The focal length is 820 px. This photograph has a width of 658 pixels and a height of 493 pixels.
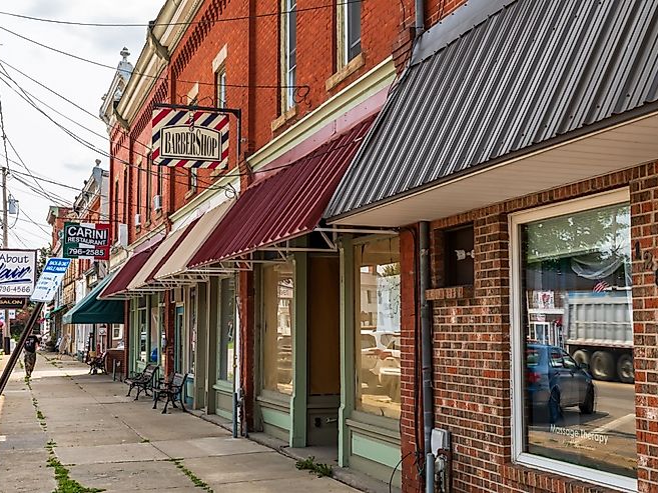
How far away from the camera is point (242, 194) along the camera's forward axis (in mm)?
13726

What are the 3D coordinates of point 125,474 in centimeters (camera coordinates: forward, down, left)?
(1045, 291, 259)

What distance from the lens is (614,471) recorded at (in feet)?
18.3

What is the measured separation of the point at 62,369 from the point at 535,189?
3400cm

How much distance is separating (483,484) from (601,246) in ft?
7.64

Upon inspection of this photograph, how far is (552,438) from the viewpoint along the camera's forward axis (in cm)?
634

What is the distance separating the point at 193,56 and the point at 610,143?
15.2 metres

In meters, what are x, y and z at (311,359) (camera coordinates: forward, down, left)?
(12.04, 1.66, 0.25)

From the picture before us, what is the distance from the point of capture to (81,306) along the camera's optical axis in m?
29.4

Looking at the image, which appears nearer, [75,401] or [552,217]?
[552,217]

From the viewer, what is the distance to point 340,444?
10.1m

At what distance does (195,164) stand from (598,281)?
9204 millimetres

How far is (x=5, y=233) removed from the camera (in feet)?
110

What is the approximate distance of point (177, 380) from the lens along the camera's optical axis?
19333 millimetres

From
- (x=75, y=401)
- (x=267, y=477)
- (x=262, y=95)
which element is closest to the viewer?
(x=267, y=477)

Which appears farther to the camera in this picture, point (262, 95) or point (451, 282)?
point (262, 95)

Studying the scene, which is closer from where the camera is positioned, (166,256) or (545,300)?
(545,300)

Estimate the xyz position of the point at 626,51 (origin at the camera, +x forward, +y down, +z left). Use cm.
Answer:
(424, -100, -152)

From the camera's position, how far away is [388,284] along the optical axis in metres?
9.31

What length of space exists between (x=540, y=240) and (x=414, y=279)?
5.91 ft

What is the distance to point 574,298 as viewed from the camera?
624 centimetres

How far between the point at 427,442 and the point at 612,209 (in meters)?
3.02

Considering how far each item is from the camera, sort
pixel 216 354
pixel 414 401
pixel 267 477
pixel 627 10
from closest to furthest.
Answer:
1. pixel 627 10
2. pixel 414 401
3. pixel 267 477
4. pixel 216 354
